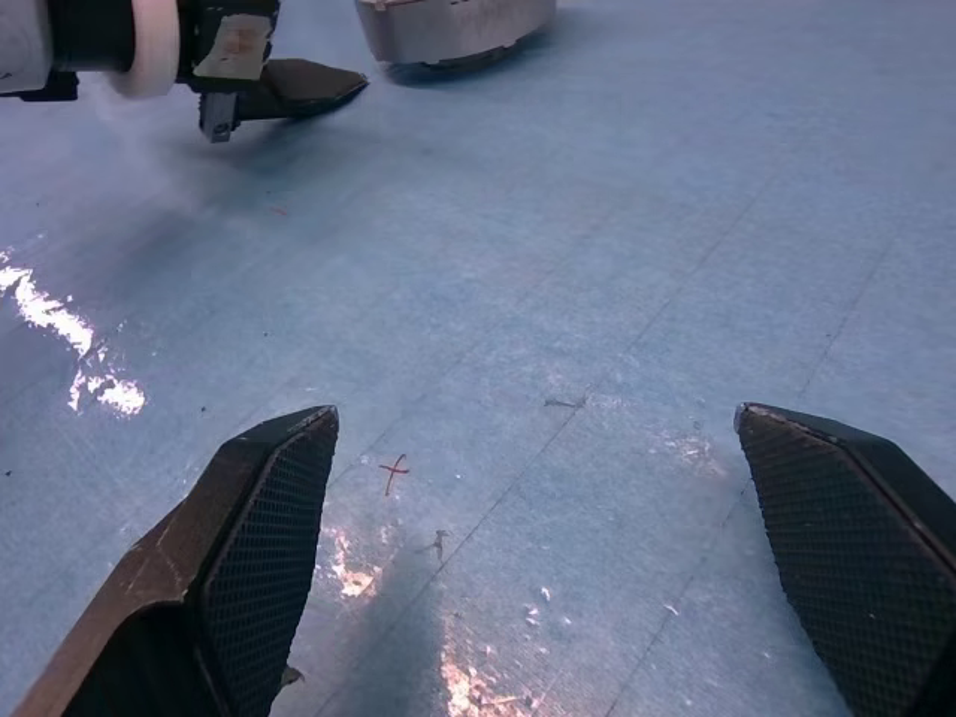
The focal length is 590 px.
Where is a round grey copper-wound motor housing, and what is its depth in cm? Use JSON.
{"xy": [407, 30], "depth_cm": 26.7}
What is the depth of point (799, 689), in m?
0.095
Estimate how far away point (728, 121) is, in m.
0.223
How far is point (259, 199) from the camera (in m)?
0.242
